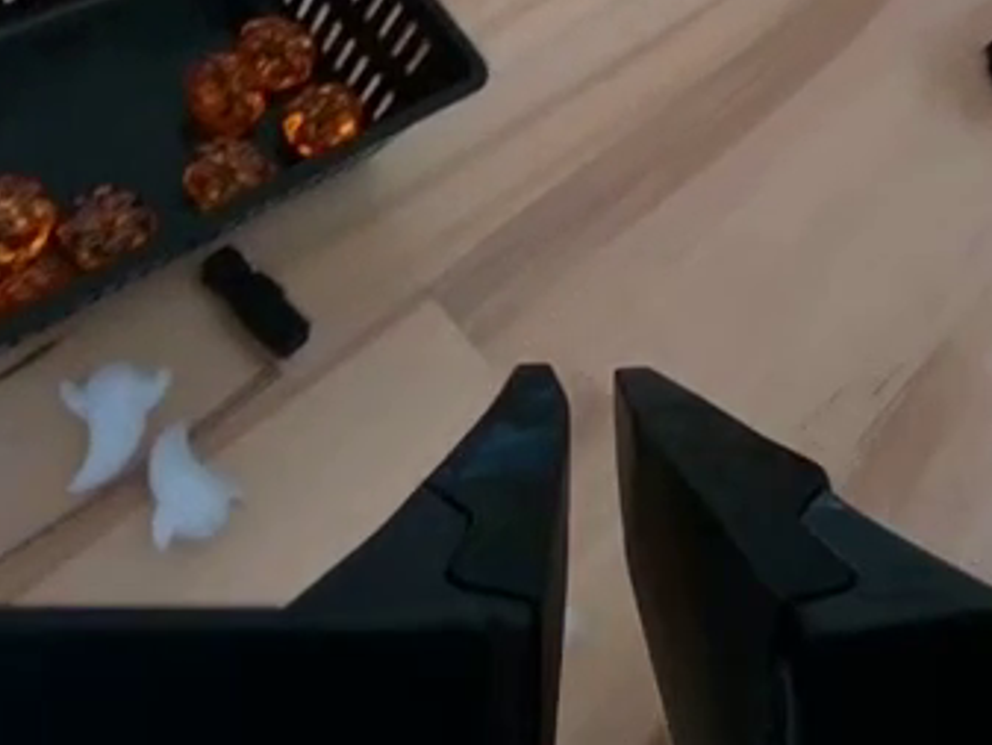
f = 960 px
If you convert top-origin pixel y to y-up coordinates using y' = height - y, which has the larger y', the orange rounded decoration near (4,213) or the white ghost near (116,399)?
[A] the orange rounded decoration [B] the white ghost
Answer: A
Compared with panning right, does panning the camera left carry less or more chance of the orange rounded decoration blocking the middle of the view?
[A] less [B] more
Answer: B
